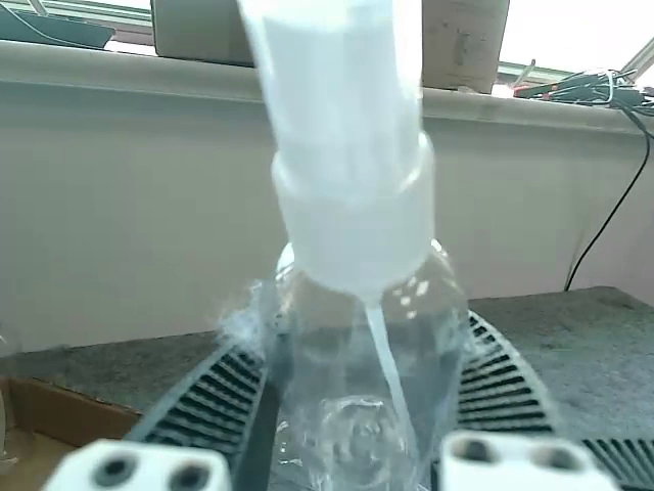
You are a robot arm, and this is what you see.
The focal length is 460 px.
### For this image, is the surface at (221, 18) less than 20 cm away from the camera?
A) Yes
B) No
B

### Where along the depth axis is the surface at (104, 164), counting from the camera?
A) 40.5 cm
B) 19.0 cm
A

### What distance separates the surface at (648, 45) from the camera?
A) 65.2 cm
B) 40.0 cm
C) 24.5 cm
A

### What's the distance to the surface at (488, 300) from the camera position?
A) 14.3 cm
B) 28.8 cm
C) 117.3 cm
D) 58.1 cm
D

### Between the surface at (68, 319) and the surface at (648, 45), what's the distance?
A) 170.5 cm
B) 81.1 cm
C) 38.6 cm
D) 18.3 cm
B

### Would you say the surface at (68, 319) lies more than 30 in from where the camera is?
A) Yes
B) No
B

